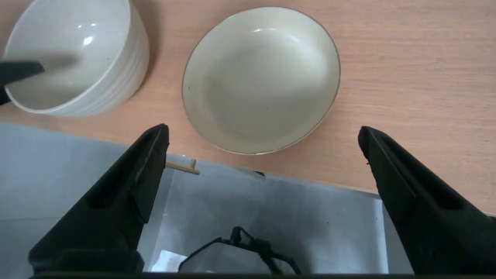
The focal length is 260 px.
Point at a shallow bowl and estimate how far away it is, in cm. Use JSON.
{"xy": [261, 77], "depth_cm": 25.5}
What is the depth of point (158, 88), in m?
0.28
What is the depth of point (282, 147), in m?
0.22
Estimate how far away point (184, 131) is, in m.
0.26
